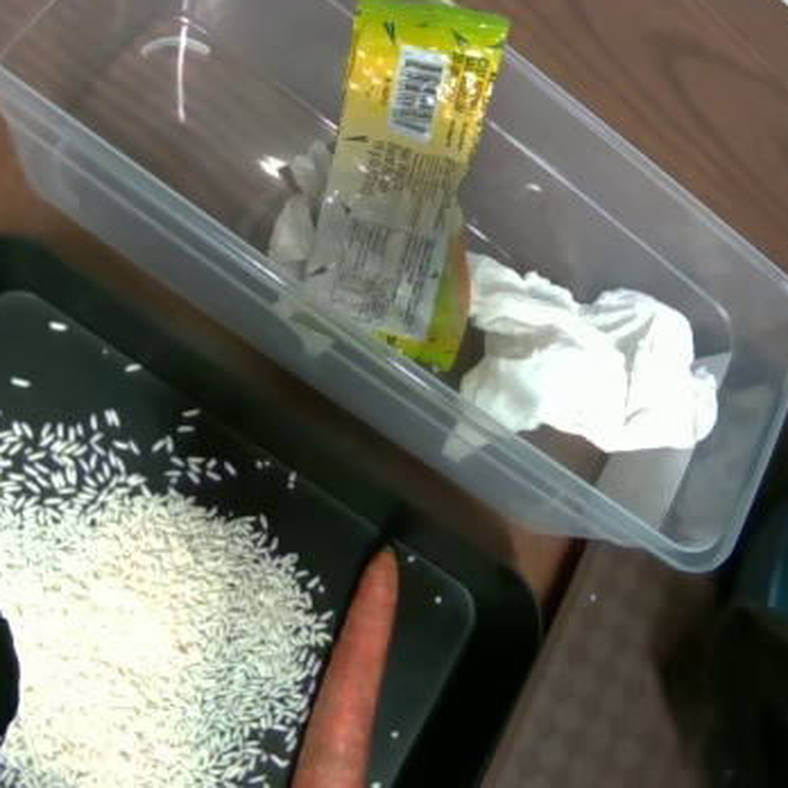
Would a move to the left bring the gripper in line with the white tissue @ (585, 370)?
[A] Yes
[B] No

[B]

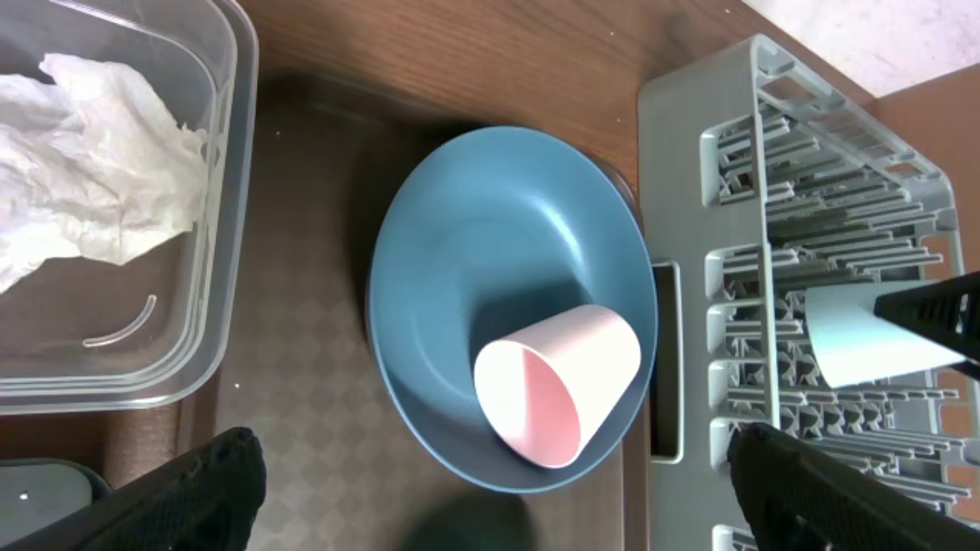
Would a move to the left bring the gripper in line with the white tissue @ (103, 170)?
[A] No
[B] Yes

[B]

